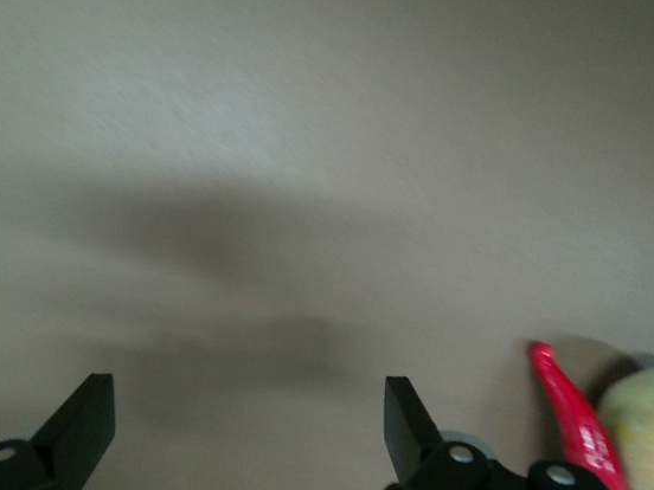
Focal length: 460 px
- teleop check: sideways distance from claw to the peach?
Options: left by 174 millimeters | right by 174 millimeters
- right by 174 millimeters
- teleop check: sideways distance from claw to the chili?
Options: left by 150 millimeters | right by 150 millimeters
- right by 150 millimeters
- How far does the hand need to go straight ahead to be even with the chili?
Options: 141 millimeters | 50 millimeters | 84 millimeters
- 50 millimeters
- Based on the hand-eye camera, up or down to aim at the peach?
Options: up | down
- down
